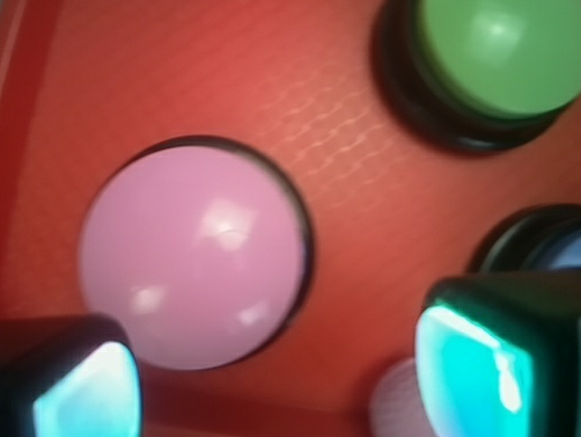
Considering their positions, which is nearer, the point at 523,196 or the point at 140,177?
the point at 140,177

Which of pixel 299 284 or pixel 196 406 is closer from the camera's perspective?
pixel 299 284

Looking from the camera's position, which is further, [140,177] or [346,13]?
[346,13]

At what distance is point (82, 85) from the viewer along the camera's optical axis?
14.6cm

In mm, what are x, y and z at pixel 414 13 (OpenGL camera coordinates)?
(44, 72, -130)

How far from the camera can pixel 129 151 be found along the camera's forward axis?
0.483 ft

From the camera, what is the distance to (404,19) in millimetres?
135

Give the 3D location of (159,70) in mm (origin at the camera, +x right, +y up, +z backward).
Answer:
(-53, 60, -149)

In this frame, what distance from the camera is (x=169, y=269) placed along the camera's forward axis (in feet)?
0.373

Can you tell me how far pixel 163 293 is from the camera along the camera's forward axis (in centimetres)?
11.4

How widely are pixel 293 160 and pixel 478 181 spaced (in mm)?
78

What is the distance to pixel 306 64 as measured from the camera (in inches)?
6.05

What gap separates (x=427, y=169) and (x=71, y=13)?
0.530ft

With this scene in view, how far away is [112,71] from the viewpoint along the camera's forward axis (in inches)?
5.81

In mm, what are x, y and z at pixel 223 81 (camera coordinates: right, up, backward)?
(-27, 55, -151)

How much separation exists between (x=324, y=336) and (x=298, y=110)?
90mm

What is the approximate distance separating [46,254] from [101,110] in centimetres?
6.0

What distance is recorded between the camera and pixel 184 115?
14.9 centimetres

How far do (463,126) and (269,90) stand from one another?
76 mm

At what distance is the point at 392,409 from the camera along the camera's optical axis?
133 mm
